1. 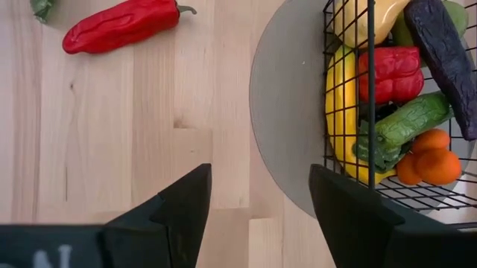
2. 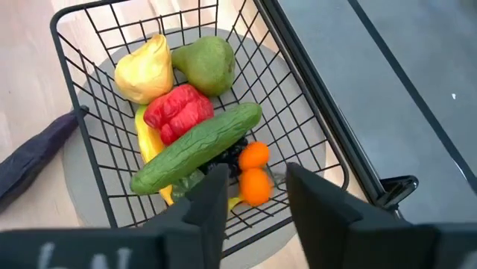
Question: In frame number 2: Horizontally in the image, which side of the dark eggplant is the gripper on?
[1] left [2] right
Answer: [2] right

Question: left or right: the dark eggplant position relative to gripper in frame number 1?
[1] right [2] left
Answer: [1] right

